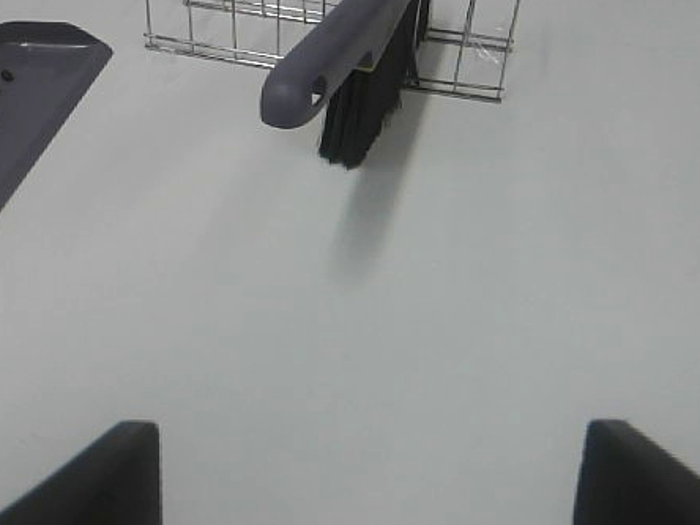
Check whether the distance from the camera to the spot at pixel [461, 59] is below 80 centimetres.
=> yes
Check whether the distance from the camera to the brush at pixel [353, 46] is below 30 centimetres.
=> no
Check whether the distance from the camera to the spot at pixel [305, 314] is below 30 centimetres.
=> no
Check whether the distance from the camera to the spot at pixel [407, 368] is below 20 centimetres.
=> no
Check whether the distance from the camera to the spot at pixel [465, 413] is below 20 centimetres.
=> no
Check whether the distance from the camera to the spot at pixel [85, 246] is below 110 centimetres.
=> yes
